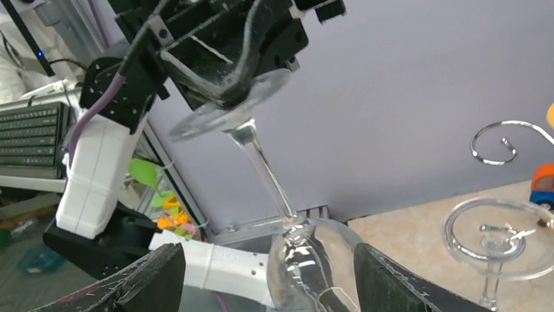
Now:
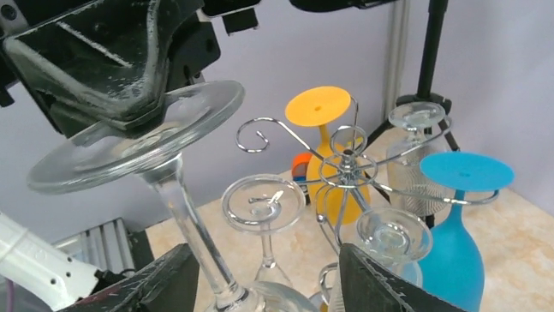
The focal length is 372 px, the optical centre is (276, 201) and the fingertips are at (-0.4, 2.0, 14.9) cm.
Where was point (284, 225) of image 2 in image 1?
[526, 273]
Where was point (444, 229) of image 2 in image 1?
out of view
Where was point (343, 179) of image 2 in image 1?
out of view
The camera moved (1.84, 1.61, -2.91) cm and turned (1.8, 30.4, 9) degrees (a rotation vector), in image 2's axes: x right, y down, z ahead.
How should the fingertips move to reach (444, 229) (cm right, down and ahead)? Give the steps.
Same point in image 1: out of view, so can't triangulate
Estimated depth ≈ 34.6 cm
Right of the camera ≈ 15.8 cm
Down from the camera ≈ 2.6 cm
Offset = (right, down, depth) - fingertips = (15.8, 2.6, 34.6) - (-0.4, 2.0, 14.9) = (16.2, 0.6, 19.7) cm
Would closing now pinch that exact spot? no
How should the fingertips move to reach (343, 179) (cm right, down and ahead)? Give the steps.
Same point in image 1: out of view, so can't triangulate
Estimated depth ≈ 35.9 cm
Right of the camera = (x - centre x) · depth / focal length = (343 - 276) · 35.9 / 372 = 6.5 cm
Down from the camera = (y - centre y) · depth / focal length = (179 - 201) · 35.9 / 372 = -2.1 cm
Offset = (right, down, depth) - fingertips = (6.5, -2.1, 35.9) - (-0.4, 2.0, 14.9) = (6.9, -4.1, 21.0) cm
Would closing now pinch that exact spot? no
